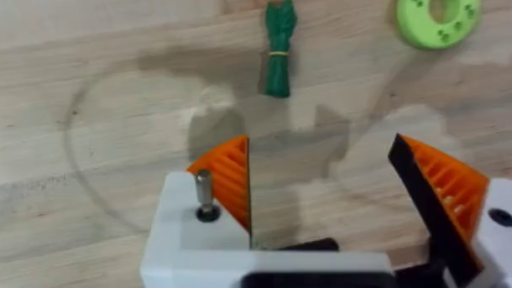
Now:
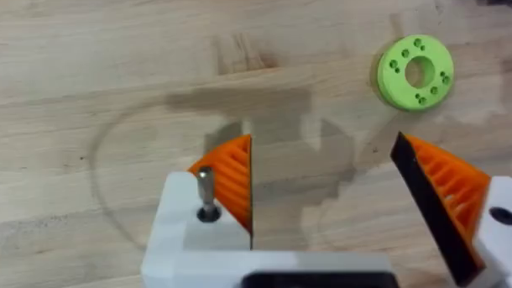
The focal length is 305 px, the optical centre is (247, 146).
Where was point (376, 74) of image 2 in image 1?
[396, 9]
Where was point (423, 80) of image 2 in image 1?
[446, 14]
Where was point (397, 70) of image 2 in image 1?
[420, 4]
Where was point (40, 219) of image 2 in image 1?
[37, 181]
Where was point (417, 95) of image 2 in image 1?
[440, 31]
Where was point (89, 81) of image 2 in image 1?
[75, 24]
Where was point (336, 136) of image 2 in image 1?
[351, 80]
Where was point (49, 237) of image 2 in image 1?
[49, 199]
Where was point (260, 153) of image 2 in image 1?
[271, 101]
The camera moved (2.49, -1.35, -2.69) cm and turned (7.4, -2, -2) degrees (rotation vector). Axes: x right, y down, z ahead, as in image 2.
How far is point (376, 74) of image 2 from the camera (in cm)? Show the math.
Same point in image 1: (396, 9)
Lens distortion: small
With the camera's turn undone = (396, 9) rotated by (-7.4, 2, 2) degrees = (406, 57)
Shift in x = 406 - 376 = 30 px
Pixels from centre = 406 - 247 = 159 px
Depth = (focal length × move right - pixels from centre × move ahead) / shift = (305 × 2.49 - 159 × (-2.69)) / 30 = (759.45 - (-427.71)) / 30 = 1187.16 / 30 = 39.6 cm
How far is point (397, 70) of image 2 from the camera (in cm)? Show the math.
Same point in image 1: (420, 4)
Lens distortion: small
With the camera's turn undone = (420, 4) rotated by (-7.4, 2, 2) degrees = (430, 53)
Shift in x = 430 - 397 = 33 px
Pixels from centre = 430 - 247 = 183 px
Depth = (focal length × move right - pixels from centre × move ahead) / shift = (305 × 2.49 - 183 × (-2.69)) / 33 = (759.45 - (-492.27)) / 33 = 1251.72 / 33 = 37.9 cm
